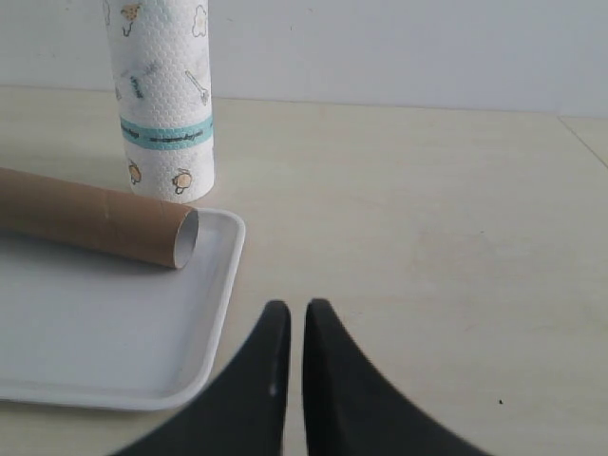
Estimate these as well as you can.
Does the tube lie left or right of the jaws? Reply in plain English. Left, I think.
Left or right: which way must the jaws travel to line up with the tray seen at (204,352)? Reply in plain English. Left.
Estimate the camera's range to the tube. A rough figure will do. Reply in plain English. About 36 cm.
As seen by the hand camera, should the hand move up or down to line up on the tray? Reply in plain English. Shift down.
